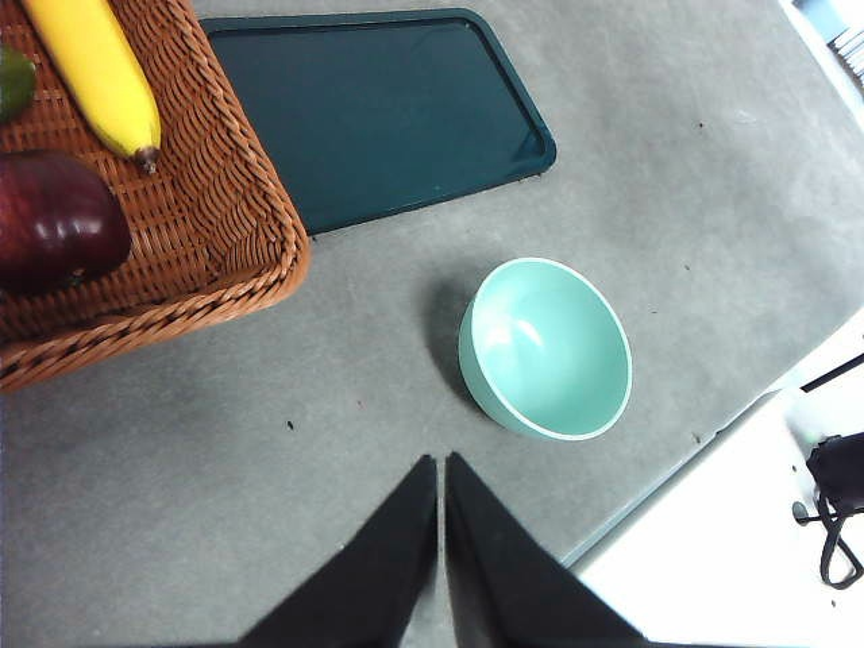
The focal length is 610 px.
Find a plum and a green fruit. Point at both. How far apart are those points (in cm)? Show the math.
Plum: pixel (58, 220), depth: about 26.6 cm
Green fruit: pixel (15, 81), depth: about 29.5 cm
Difference in the image plane: about 8.3 cm
Depth difference = 29.5 - 26.6 = 2.9 cm
Straight-line distance = sqrt(difference in the image plane^2 + depth difference^2) = sqrt(8.3^2 + 2.9^2) = 8.8 cm
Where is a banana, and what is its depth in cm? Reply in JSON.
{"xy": [95, 69], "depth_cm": 31.7}
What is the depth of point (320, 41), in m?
0.45
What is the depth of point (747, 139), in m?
0.69
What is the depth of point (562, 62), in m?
0.59
